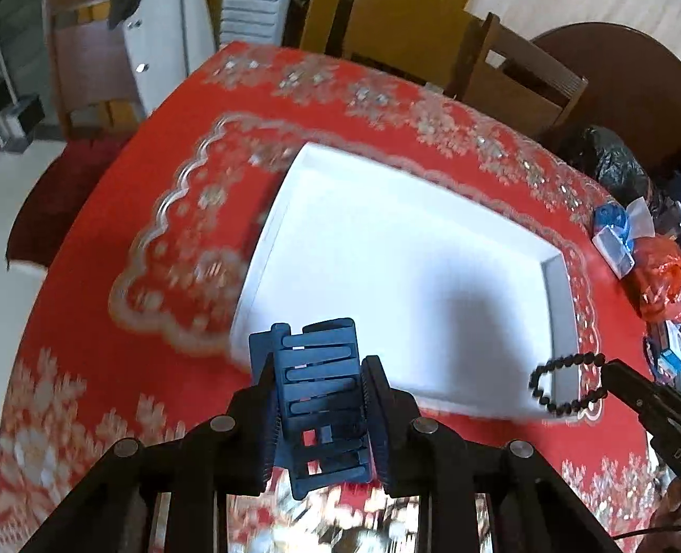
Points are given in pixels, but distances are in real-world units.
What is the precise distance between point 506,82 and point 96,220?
983 mm

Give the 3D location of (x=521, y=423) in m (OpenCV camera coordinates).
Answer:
(0.182, 0.142, 0.259)

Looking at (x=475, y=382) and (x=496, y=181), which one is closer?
(x=475, y=382)

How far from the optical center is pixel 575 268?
396 mm

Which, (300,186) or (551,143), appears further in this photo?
(551,143)

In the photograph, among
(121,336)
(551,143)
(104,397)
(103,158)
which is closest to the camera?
(104,397)

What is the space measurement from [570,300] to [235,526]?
1.308 feet

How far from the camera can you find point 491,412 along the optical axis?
0.253 metres

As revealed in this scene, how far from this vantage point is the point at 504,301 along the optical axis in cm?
31.5

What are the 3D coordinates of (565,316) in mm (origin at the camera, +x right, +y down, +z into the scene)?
(264, 43, 309)

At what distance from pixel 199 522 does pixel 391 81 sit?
0.592m

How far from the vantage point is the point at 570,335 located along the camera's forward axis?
294mm

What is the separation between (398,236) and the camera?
312 millimetres

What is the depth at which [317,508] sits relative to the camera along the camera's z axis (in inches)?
7.35

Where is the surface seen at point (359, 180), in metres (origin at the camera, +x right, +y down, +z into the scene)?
(0.020, -0.099, 0.322)

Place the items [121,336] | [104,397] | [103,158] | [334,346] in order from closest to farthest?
[334,346] → [104,397] → [121,336] → [103,158]

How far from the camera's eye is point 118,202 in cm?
25.0

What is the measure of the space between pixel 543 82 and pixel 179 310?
3.904 ft

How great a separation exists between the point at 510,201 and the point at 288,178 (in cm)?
32.0

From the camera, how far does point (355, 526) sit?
183 millimetres

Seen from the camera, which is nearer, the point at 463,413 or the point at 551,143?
the point at 463,413

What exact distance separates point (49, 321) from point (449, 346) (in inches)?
13.77

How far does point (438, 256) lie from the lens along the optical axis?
1.031 feet
